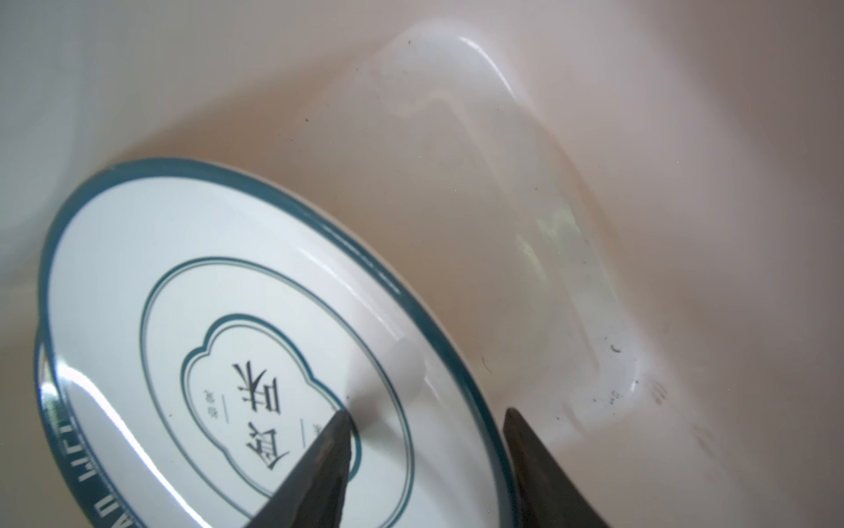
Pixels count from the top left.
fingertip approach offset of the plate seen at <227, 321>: 2.0 cm.
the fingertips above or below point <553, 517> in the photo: Above.
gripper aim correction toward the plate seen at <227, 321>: Left 6.9 cm; up 2.3 cm.
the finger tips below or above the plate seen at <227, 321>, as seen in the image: Below.
